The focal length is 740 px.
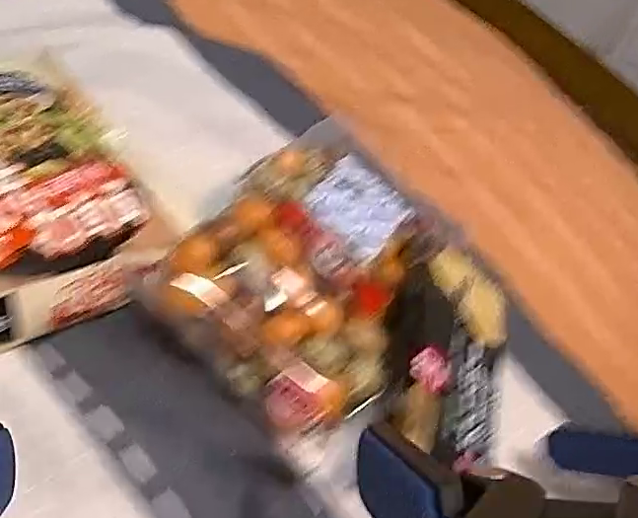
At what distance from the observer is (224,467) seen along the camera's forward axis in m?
0.250

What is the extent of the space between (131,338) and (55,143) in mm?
89

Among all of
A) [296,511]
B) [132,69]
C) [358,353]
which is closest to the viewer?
[296,511]

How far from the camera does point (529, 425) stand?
0.312 m

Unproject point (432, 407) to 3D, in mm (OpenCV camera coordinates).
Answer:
(43, 54, 269)

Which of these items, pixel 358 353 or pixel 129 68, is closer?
pixel 358 353

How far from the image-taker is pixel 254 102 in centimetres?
40.8

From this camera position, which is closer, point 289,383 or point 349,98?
point 289,383

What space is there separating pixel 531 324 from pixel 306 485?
0.156 m

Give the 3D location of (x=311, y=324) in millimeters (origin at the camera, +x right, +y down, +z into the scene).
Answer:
(-3, 24, 278)

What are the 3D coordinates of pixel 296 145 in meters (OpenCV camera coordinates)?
(-0.010, -0.053, 0.345)

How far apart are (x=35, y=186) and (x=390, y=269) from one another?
0.155 meters

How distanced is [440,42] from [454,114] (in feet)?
0.311

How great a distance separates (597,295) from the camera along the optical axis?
383mm

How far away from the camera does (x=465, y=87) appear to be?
48.2 cm

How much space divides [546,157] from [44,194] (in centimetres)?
31.7

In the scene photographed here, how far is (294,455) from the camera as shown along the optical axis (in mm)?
263

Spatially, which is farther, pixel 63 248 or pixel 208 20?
pixel 208 20

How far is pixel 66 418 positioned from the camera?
246 millimetres

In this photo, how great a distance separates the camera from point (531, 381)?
0.331m

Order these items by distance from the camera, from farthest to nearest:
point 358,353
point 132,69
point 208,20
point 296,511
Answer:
1. point 208,20
2. point 132,69
3. point 358,353
4. point 296,511

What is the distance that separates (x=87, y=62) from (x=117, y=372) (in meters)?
0.207

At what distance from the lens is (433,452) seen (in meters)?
0.258
